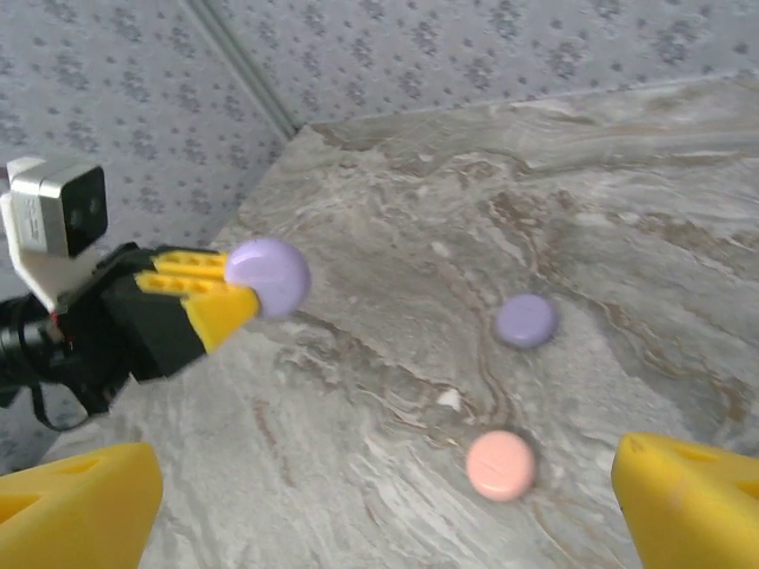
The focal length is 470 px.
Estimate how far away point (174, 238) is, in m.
0.79
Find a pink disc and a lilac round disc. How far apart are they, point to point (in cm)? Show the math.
Pink disc: pixel (499, 459), depth ≈ 32.9 cm
Lilac round disc: pixel (267, 266), depth ≈ 24.8 cm
Difference across the image ≈ 19.8 cm
Depth difference = 32.9 - 24.8 = 8.1 cm
Distance = √(difference across the image² + depth difference²) = √(19.8² + 8.1²) = 21.4 cm
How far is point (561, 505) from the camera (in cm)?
31.2
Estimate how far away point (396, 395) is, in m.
0.43
